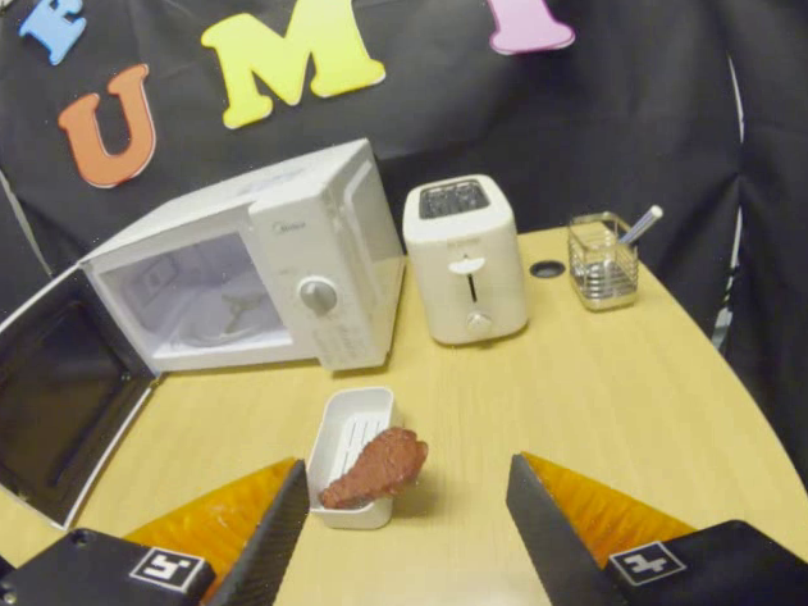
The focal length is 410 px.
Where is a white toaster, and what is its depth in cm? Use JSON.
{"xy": [473, 241], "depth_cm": 42.8}
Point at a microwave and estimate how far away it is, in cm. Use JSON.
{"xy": [132, 318], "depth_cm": 54.4}
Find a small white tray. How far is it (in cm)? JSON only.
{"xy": [360, 414], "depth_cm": 42.7}
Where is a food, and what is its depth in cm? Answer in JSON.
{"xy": [388, 465], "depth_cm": 28.0}
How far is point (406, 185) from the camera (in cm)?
79.3
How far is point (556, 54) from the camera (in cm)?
59.7
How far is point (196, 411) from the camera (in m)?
0.501
